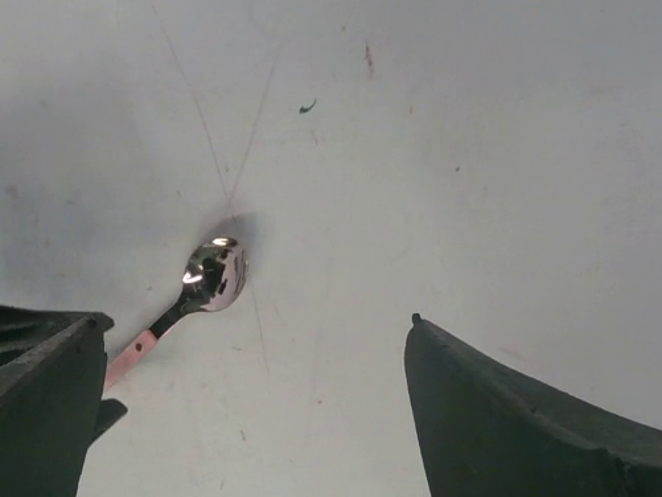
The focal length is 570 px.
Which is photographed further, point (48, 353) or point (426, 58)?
point (426, 58)

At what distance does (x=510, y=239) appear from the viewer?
0.33 meters

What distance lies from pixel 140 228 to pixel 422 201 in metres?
0.19

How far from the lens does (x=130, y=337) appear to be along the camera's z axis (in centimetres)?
39.1

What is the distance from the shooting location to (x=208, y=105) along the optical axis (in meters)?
0.37

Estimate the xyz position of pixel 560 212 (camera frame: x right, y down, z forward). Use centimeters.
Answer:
(12.3, -1.9, 32.8)

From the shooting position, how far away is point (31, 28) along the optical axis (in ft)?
1.33

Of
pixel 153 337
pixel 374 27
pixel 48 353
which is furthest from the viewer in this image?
pixel 153 337

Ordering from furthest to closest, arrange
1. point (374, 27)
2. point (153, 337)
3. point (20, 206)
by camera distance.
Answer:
point (20, 206)
point (153, 337)
point (374, 27)

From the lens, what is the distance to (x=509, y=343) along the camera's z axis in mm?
335

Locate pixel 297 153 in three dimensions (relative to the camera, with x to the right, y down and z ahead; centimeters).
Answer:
(-2.2, -5.9, 36.1)

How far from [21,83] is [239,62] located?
179mm

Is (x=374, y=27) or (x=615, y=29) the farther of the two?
(x=374, y=27)

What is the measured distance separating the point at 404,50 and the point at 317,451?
0.823ft

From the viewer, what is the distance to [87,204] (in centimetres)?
39.7

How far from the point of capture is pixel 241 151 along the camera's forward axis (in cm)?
36.9

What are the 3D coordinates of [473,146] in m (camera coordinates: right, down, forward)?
(0.079, -0.058, 0.337)

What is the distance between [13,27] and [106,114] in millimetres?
110

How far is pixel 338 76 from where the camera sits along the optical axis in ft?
1.16

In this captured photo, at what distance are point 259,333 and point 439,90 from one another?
184 millimetres

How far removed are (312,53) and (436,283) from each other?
0.523 ft

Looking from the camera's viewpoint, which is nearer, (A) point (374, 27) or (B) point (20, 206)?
(A) point (374, 27)

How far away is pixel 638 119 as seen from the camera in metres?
0.32
